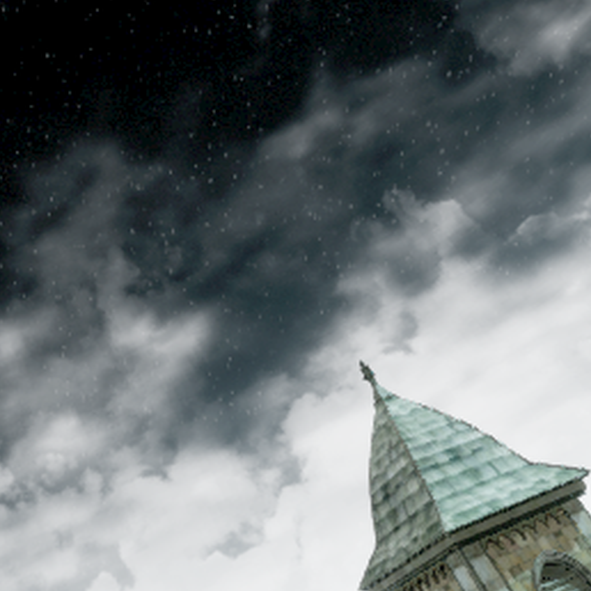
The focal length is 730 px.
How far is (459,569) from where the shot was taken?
23323mm

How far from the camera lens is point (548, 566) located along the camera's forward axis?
2412 cm

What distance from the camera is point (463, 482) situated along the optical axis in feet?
82.4

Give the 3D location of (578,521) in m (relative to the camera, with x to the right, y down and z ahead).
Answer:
(8.04, 6.85, 25.28)

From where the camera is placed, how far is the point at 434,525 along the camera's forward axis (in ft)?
77.5

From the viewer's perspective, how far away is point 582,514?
25.5 m

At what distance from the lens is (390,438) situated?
87.9 feet

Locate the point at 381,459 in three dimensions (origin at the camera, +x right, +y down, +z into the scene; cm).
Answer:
(260, 578, 2721)

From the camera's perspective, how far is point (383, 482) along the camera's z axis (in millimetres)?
26901

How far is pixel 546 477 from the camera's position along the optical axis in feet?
83.8

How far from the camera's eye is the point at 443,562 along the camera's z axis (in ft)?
78.0

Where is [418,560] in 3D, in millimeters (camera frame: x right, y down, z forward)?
(3337, 8107, 24385)
